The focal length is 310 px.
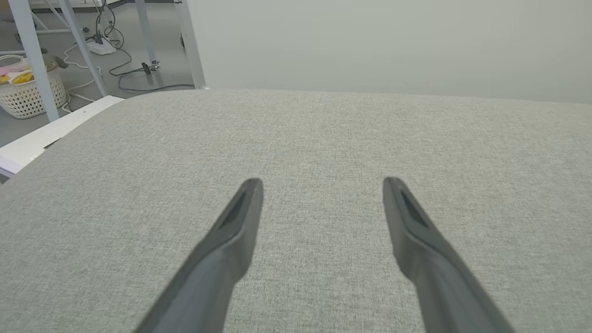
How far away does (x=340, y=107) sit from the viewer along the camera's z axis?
1.198 ft

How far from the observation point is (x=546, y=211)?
0.21m

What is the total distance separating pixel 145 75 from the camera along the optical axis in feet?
4.82

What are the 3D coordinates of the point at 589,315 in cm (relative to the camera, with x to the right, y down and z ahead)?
(16.6, 8.5, 15.7)

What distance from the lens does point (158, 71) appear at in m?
1.50

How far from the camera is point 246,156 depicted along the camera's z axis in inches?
11.26

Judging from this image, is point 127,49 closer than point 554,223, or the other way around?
point 554,223

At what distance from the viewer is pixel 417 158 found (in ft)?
0.89

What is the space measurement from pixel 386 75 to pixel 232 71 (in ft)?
1.08

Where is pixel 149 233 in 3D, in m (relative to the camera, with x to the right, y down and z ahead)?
(-0.105, 0.048, 0.223)

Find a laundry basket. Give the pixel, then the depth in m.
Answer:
(24, 87), 1.084 m

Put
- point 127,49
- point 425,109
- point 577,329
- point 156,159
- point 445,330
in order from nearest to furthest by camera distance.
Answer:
point 445,330 < point 577,329 < point 156,159 < point 425,109 < point 127,49

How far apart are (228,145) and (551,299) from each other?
272mm

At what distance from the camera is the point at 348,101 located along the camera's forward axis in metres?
0.38

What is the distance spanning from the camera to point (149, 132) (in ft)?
1.11

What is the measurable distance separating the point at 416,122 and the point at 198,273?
0.31 m

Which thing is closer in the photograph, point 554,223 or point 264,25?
point 554,223

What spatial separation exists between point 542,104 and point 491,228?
0.28m
